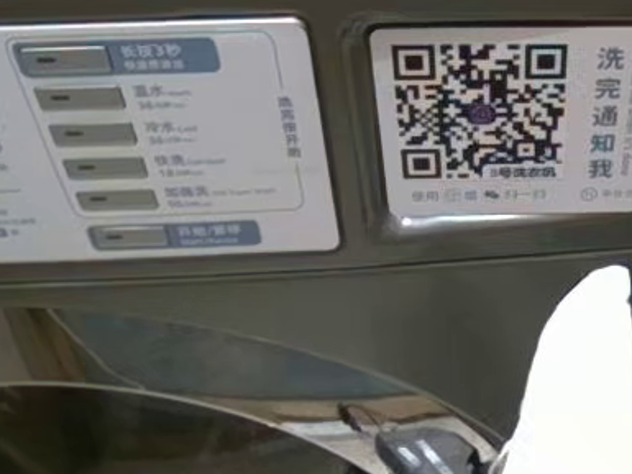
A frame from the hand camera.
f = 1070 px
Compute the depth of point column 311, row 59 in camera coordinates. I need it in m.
0.368 m
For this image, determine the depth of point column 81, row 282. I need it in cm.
45.1 cm
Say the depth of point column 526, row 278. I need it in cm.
44.0 cm
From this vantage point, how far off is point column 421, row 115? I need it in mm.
390 mm
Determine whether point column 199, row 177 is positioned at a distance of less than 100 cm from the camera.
Yes
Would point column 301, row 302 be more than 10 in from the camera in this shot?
Yes
